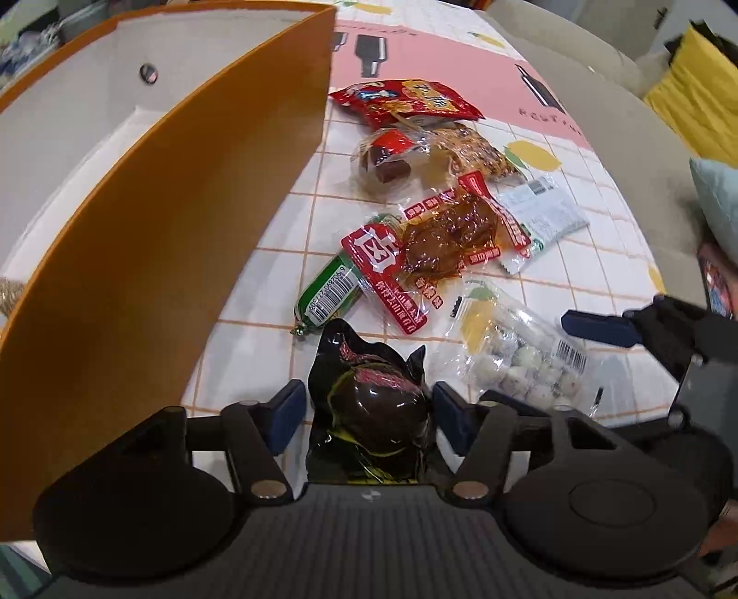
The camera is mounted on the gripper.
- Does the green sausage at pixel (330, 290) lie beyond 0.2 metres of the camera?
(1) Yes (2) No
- 2
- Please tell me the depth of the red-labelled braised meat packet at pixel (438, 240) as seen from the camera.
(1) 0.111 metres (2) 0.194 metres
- 2
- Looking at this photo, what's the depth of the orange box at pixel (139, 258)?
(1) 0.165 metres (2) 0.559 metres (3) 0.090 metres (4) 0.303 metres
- 3
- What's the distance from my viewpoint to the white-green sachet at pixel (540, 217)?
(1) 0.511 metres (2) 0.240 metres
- 2
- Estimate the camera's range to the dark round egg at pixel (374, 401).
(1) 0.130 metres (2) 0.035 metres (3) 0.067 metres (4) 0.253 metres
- 1
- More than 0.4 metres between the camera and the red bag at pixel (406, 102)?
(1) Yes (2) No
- 2
